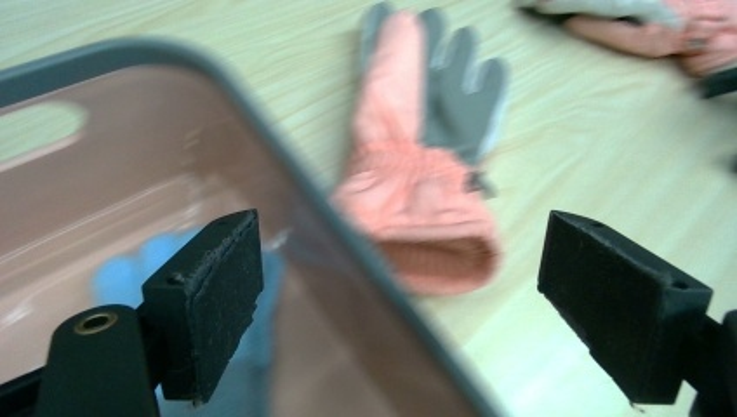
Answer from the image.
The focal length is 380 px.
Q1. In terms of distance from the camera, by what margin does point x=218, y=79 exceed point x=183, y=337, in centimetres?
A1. Looks like 8.5 centimeters.

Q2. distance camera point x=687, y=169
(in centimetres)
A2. Roughly 30.3 centimeters from the viewpoint.

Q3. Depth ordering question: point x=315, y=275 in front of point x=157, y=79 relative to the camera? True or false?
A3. False

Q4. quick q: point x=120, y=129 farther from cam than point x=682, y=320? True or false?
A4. True

